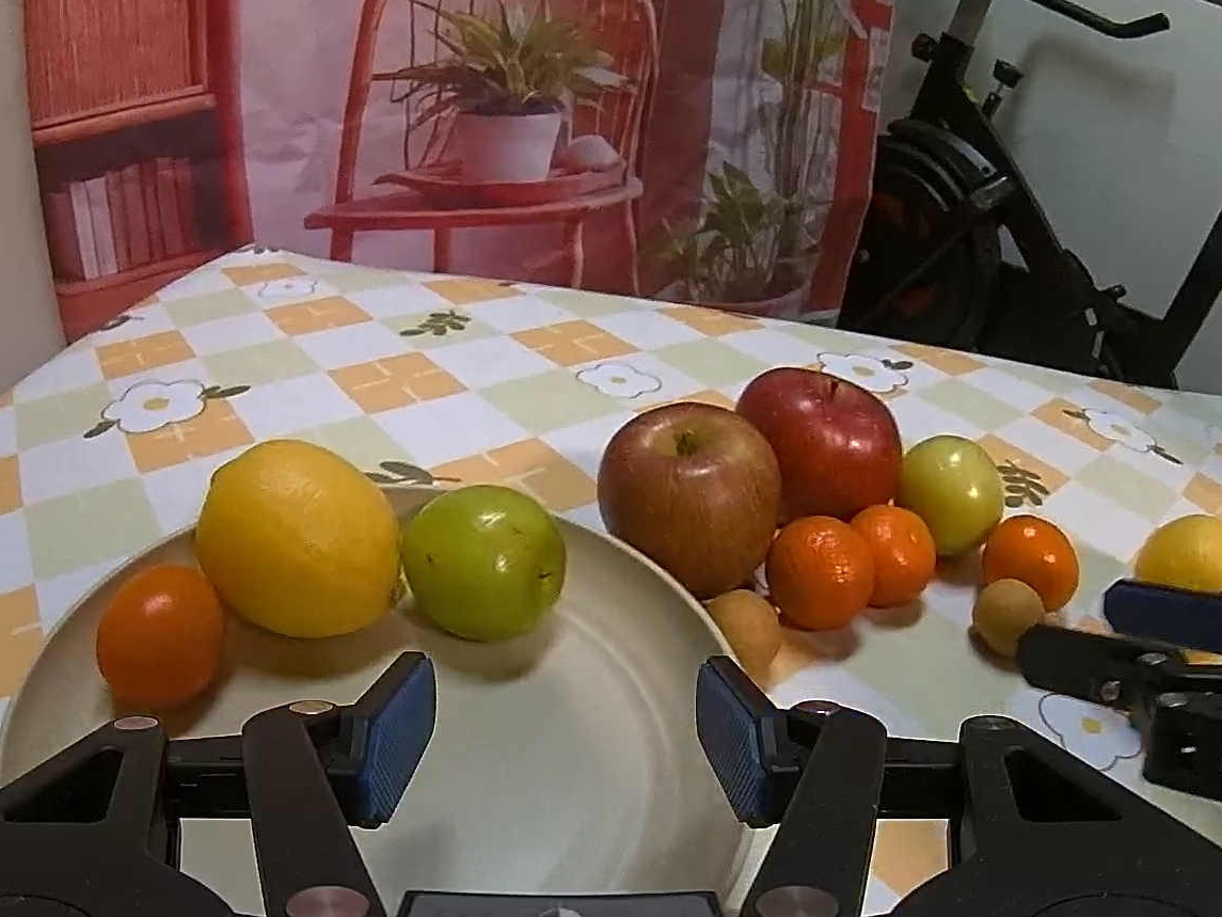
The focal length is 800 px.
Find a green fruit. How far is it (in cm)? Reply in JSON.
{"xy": [485, 548], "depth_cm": 23.5}
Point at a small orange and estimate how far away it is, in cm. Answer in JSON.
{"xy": [159, 635], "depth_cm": 20.4}
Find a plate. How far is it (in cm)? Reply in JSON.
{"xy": [578, 831], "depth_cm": 19.8}
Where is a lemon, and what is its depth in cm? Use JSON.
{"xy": [298, 539], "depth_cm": 22.2}
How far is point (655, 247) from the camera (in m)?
1.15
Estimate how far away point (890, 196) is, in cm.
137.1
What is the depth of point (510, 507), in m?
0.24
